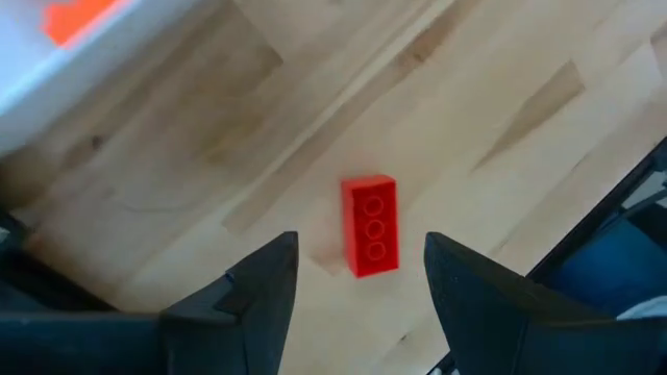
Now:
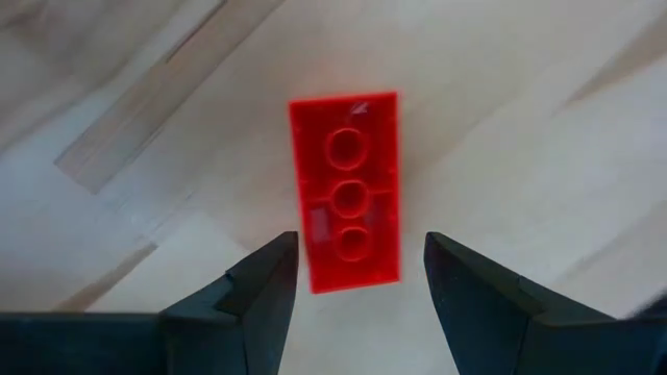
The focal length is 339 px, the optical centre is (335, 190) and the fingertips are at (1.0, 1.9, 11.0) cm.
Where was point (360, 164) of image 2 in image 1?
[379, 212]
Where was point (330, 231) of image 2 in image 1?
[364, 245]
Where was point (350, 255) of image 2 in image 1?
[375, 256]
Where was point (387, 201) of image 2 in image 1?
[392, 229]
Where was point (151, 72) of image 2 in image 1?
[272, 175]
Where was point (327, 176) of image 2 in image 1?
[364, 219]
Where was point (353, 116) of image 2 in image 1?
[378, 190]
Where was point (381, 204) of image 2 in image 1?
[389, 230]
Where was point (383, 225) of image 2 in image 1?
[390, 240]
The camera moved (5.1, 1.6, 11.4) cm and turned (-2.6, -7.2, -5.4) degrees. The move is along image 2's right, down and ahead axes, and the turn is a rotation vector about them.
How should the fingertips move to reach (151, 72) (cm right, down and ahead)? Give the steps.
Same point in image 1: (272, 175)
Lens distortion: small
Corrected for the turn = (272, 175) rotated by (2.6, 7.2, 5.4) degrees = (317, 156)
Parallax in x = 317 - 151 = 166 px
Pixels from centre = 317 - 335 = -18 px
Depth = (focal length * move right - pixels from centre * move ahead) / parallax = (339 * 5.1 - (-18) * 11.4) / 166 = (1728.9 - (-205.2)) / 166 = 1934.1 / 166 = 11.7 cm
Right of the camera = (x - centre x) * depth / focal length = (151 - 335) * 11.7 / 339 = -6.4 cm
Down from the camera = (y - centre y) * depth / focal length = (72 - 190) * 11.7 / 339 = -4.1 cm
From the fingertips = (right, down, depth) - fingertips = (-6.4, -4.1, 11.7) - (1.0, 1.9, 11.0) = (-7.4, -6.0, 0.7) cm
Between the fingers? no
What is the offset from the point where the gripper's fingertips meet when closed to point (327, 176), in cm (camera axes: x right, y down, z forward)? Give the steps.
Same point in image 1: (364, 219)
Lens distortion: small
Corrected for the turn = (364, 219) rotated by (2.6, 7.2, 5.4) degrees = (405, 209)
Parallax in x = 405 - 327 = 78 px
Pixels from centre = 405 - 335 = 70 px
Depth = (focal length * move right - pixels from centre * move ahead) / parallax = (339 * 5.1 - 70 * 11.4) / 78 = (1728.9 - 798) / 78 = 930.9 / 78 = 11.9 cm
Right of the camera = (x - centre x) * depth / focal length = (327 - 335) * 11.9 / 339 = -0.3 cm
Down from the camera = (y - centre y) * depth / focal length = (176 - 190) * 11.9 / 339 = -0.5 cm
From the fingertips = (right, down, depth) - fingertips = (-0.3, -0.5, 11.9) - (1.0, 1.9, 11.0) = (-1.3, -2.4, 0.9) cm
Between the fingers? no
